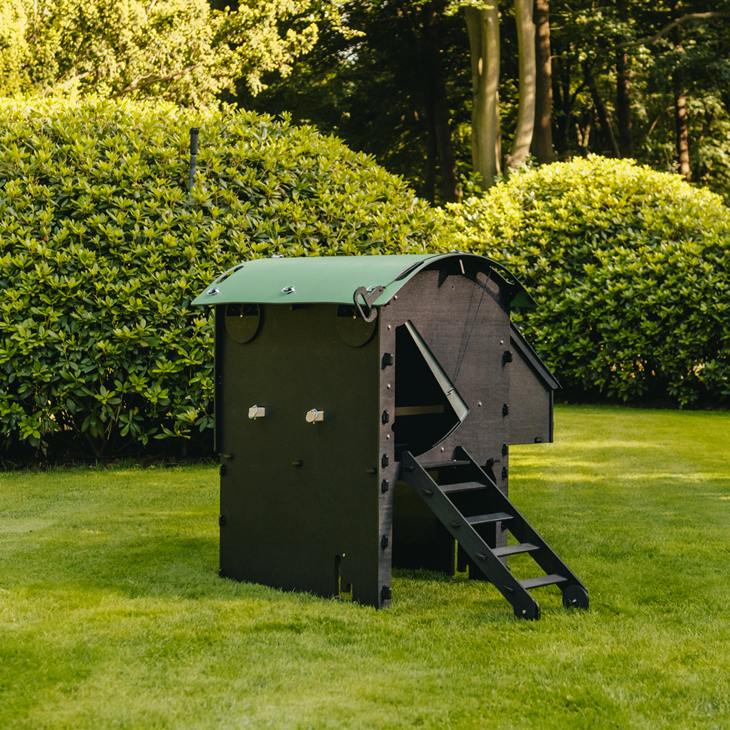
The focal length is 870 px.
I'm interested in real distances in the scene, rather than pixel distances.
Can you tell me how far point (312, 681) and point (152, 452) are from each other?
584 cm

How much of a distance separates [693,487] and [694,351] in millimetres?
5266

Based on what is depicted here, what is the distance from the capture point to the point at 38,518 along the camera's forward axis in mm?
6531

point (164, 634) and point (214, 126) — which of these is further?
point (214, 126)

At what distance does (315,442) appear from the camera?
4.73m

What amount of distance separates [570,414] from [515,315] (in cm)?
163

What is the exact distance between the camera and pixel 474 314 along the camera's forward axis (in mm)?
5020

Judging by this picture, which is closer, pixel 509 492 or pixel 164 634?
pixel 164 634

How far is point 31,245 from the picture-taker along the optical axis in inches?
305

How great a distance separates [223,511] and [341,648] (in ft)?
4.98

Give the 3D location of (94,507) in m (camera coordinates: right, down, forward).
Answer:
(-2.15, 1.14, 6.92)

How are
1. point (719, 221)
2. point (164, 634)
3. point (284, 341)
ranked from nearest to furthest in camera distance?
point (164, 634), point (284, 341), point (719, 221)

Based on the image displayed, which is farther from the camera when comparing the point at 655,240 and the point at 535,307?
the point at 655,240

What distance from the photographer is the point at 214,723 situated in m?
3.22

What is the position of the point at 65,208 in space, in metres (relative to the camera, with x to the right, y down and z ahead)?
(-2.77, -1.45, 8.02)

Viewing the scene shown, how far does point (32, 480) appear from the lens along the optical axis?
7.88m

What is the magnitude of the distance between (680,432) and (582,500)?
12.5 feet

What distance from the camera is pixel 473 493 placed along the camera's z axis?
5055 mm

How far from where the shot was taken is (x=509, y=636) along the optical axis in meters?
4.15

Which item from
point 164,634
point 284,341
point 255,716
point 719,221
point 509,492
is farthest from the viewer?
point 719,221

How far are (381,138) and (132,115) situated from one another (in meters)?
20.8

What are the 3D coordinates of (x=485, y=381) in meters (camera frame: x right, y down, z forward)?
(0.70, 0.10, 5.05)

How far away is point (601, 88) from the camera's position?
29.9m
